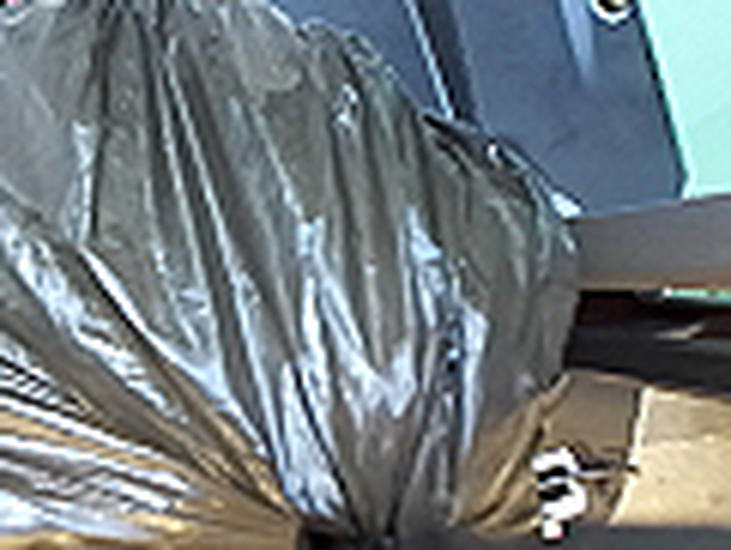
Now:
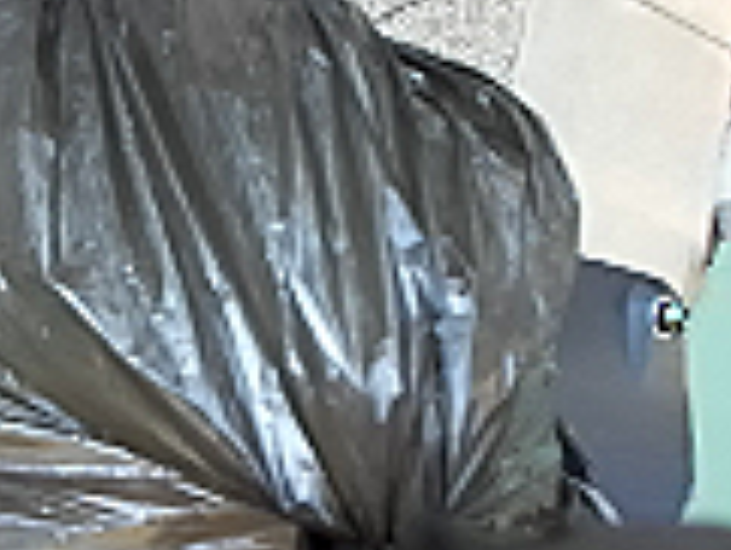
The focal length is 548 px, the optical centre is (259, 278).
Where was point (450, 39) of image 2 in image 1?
out of view
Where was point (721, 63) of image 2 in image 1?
out of view
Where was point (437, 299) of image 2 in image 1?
moved
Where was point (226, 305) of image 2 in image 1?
moved
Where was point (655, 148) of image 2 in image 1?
out of view
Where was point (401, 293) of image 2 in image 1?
moved
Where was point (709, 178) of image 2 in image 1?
out of view
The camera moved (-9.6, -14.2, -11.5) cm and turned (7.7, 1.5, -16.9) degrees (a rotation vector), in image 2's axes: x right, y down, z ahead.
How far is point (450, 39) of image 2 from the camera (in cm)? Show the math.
In image 1: out of view, so can't triangulate
Depth by eye ≈ 93.2 cm
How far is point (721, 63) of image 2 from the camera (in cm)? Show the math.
In image 1: out of view, so can't triangulate
Depth by eye ≈ 114.9 cm
